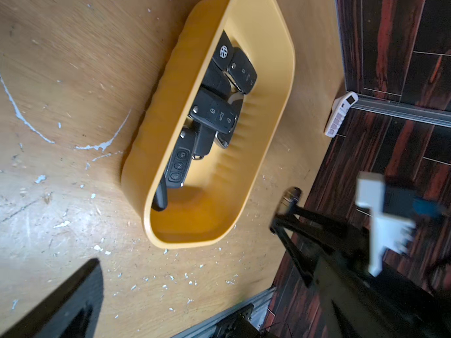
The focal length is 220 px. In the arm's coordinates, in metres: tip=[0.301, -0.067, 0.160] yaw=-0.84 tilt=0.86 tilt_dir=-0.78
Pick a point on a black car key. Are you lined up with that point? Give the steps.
Black car key: at (178, 167)
Going straight down, the gripper lands at: (69, 155)
Gap right in the picture ≈ 0.095 m
Gap up in the picture ≈ -0.044 m
Picture right, in the arm's axes = (cos(yaw), sin(yaw)) = (cos(-0.84), sin(-0.84)) = (0.667, -0.745)
Picture up, in the arm's axes = (-sin(yaw), cos(yaw)) = (0.745, 0.667)
Move = gap right × picture right + gap up × picture up = 0.095 × (0.667, -0.745) + (-0.044) × (0.745, 0.667) = (0.031, -0.100) m
Goal = tip + move = (0.301, -0.067) + (0.031, -0.100) = (0.332, -0.167) m
Length of the move = √(0.031² + (-0.100)²) = 0.105 m
Lined up (within 0.02 m)? 0.105 ≥ 0.02, so no
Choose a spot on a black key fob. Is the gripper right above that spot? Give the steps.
Black key fob: at (222, 57)
Going straight down, the gripper lands at: (69, 155)
Gap right in the picture ≈ 0.169 m
Gap up in the picture ≈ 0.064 m
Picture right, in the arm's axes = (cos(yaw), sin(yaw)) = (cos(-0.84), sin(-0.84)) = (0.667, -0.745)
Picture up, in the arm's axes = (-sin(yaw), cos(yaw)) = (0.745, 0.667)
Move = gap right × picture right + gap up × picture up = 0.169 × (0.667, -0.745) + 0.064 × (0.745, 0.667) = (0.160, -0.083) m
Goal = tip + move = (0.301, -0.067) + (0.160, -0.083) = (0.461, -0.150) m
Length of the move = √(0.160² + (-0.083)²) = 0.180 m
Lined up (within 0.02 m)? 0.180 ≥ 0.02, so no
